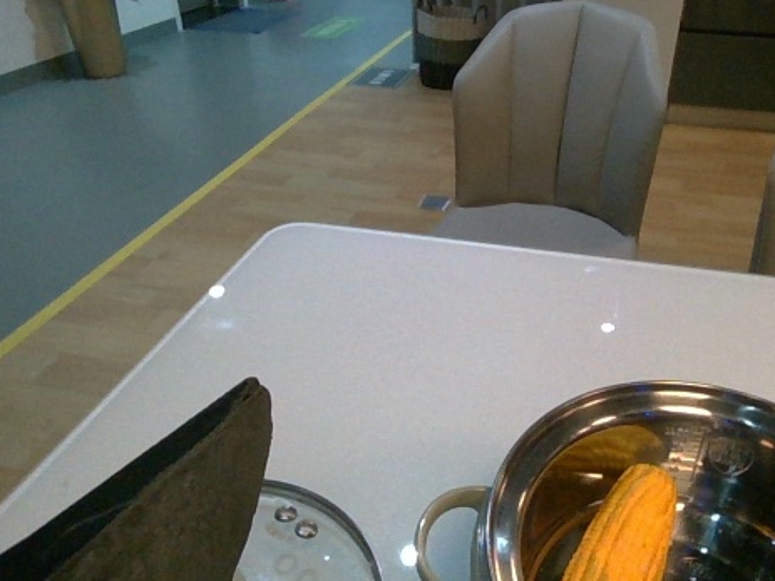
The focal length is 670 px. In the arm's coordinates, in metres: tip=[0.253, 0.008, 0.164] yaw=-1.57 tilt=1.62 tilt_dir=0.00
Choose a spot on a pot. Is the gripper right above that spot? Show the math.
Pot: at (518, 499)
Where the gripper would land: below the picture
Error right in the picture ≈ 0.016 m
Error up in the picture ≈ 0.179 m
Picture right, in the arm's axes = (cos(yaw), sin(yaw)) = (cos(-1.57), sin(-1.57)) = (0.001, -1.000)
Picture up, in the arm's axes = (-sin(yaw), cos(yaw)) = (1.000, 0.001)
Move = error right × picture right + error up × picture up = 0.016 × (0.001, -1.000) + 0.179 × (1.000, 0.001) = (0.179, -0.016) m
Goal = tip + move = (0.253, 0.008) + (0.179, -0.016) = (0.432, -0.008) m
Length of the move = √(0.179² + (-0.016)²) = 0.180 m
Lined up (within 0.02 m)? 0.180 ≥ 0.02, so no
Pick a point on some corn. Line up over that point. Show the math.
Corn: at (616, 561)
Where the gripper would land: below the picture
Error right in the picture ≈ 0.065 m
Error up in the picture ≈ 0.150 m
Picture right, in the arm's axes = (cos(yaw), sin(yaw)) = (cos(-1.57), sin(-1.57)) = (0.001, -1.000)
Picture up, in the arm's axes = (-sin(yaw), cos(yaw)) = (1.000, 0.001)
Move = error right × picture right + error up × picture up = 0.065 × (0.001, -1.000) + 0.150 × (1.000, 0.001) = (0.150, -0.065) m
Goal = tip + move = (0.253, 0.008) + (0.150, -0.065) = (0.403, -0.057) m
Length of the move = √(0.150² + (-0.065)²) = 0.163 m
Lined up already (within 0.02 m)? 0.163 ≥ 0.02, so no
